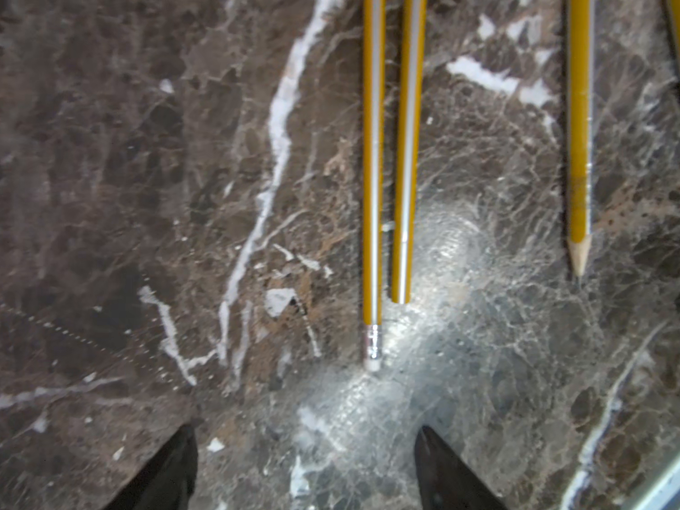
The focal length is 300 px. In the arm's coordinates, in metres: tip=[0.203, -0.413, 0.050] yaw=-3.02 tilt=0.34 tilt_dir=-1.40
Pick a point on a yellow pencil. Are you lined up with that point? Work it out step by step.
Yellow pencil: pixel (405, 115)
Going straight down, the gripper lands at: (305, 379)
Offset right in the picture ≈ 0.039 m
Offset up in the picture ≈ 0.102 m
Picture right, in the arm's axes = (cos(yaw), sin(yaw)) = (cos(-3.02), sin(-3.02)) = (-0.993, -0.121)
Picture up, in the arm's axes = (-sin(yaw), cos(yaw)) = (0.121, -0.993)
Move = offset right × picture right + offset up × picture up = 0.039 × (-0.993, -0.121) + 0.102 × (0.121, -0.993) = (-0.026, -0.106) m
Target = tip + move = (0.203, -0.413) + (-0.026, -0.106) = (0.177, -0.519) m
Length of the move = √((-0.026)² + (-0.106)²) = 0.109 m
Lined up (within 0.02 m)? 0.109 ≥ 0.02, so no
